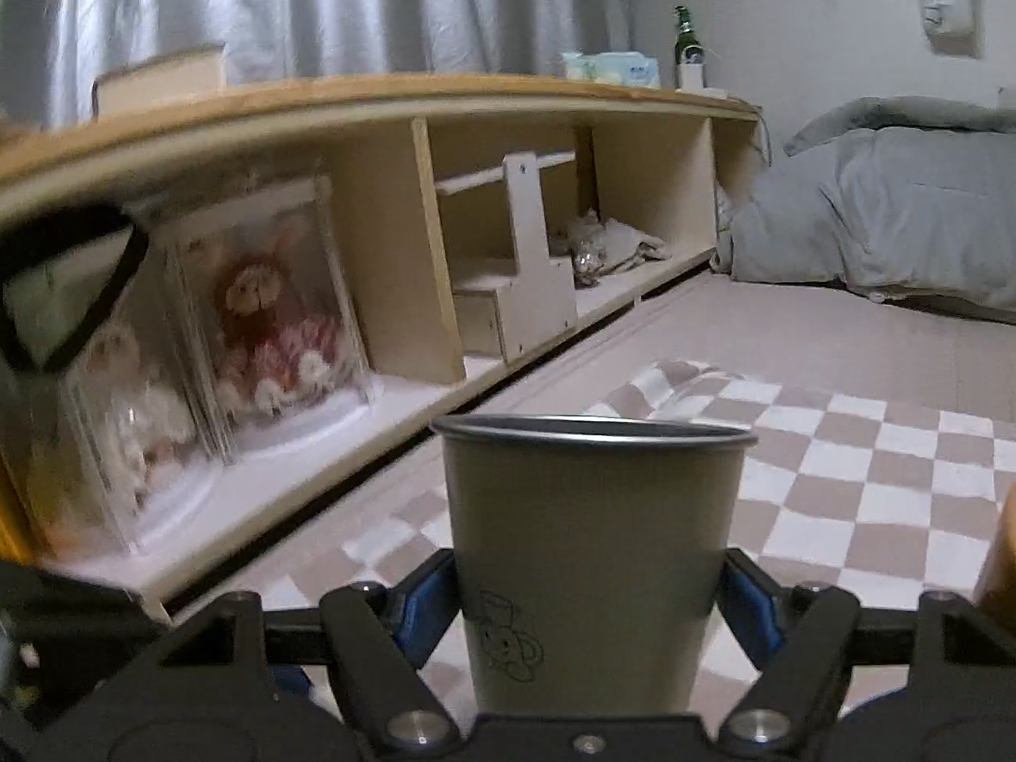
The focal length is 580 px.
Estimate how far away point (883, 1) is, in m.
0.921
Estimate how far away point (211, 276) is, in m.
0.428
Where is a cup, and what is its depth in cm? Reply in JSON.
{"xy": [589, 538], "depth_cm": 10.0}
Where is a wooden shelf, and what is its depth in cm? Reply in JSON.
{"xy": [424, 202], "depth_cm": 46.1}
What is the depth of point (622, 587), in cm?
10.3
